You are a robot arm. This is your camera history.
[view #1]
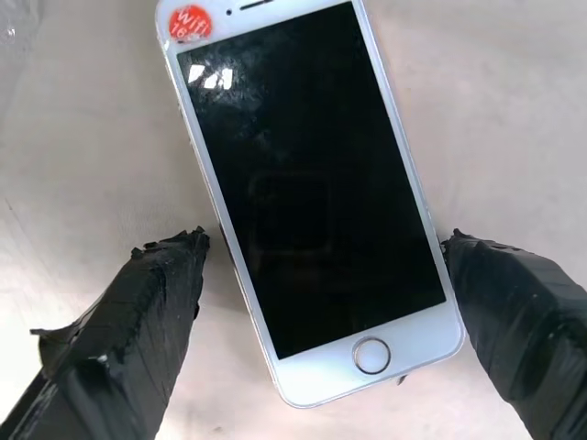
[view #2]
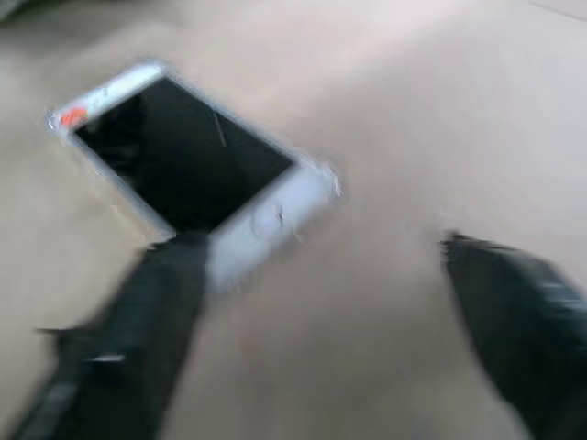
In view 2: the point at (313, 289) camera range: 11 cm
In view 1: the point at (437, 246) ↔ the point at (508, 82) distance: 5 cm
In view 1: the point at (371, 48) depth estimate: 10 cm
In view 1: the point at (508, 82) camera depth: 11 cm
